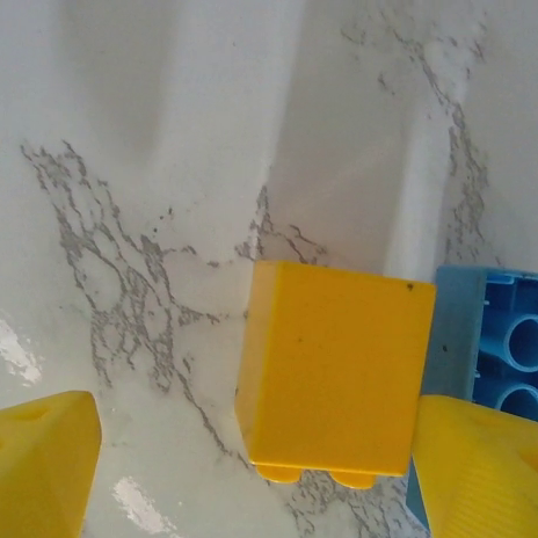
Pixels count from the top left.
To bring the fingertips to the blue lego at x=514, y=348, the gripper must move 61 mm to the right, 5 mm up and 18 mm forward.
To be in line with the yellow lego at x=334, y=364, the fingertips should slide 15 mm to the right.
The distance from the camera to the yellow lego at x=334, y=364 is 86 mm.
In the gripper frame, the vertical correction needed to align with the yellow lego at x=334, y=364 is 16 mm up.
